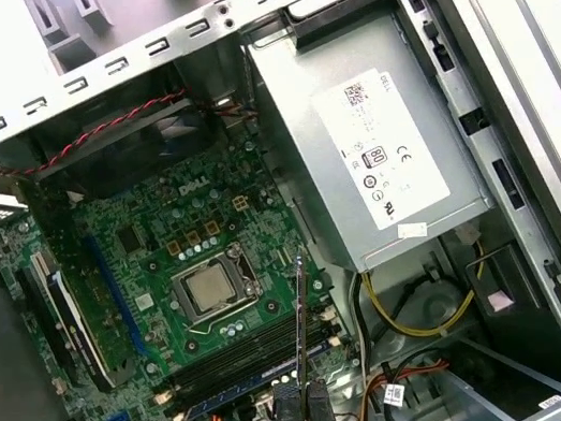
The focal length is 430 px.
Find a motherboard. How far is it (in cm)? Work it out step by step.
Position in the image: (152, 291)
Endpoints: (35, 346), (299, 233)
Apparent size = sqrt((299 - 35)**2 + (346 - 233)**2) = 287 px
Physical size ~ 24.2 cm
Distance = focal length * physical size / apparent size = 430 * 24.2 / 287 = 36.3 cm
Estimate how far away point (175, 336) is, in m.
0.36
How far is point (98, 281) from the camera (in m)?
0.33
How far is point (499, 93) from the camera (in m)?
0.21
